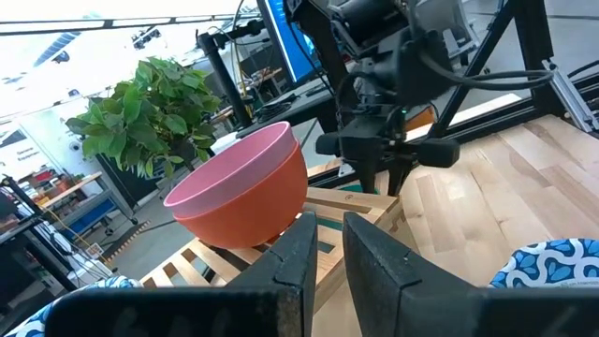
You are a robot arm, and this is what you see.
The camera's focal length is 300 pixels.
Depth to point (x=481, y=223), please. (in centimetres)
About 44.1 cm
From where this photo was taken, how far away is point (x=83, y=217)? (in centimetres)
About 348.7 cm
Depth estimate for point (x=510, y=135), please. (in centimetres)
About 61.1 cm
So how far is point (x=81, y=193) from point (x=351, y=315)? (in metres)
About 4.242 m
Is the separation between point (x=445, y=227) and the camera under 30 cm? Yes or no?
No
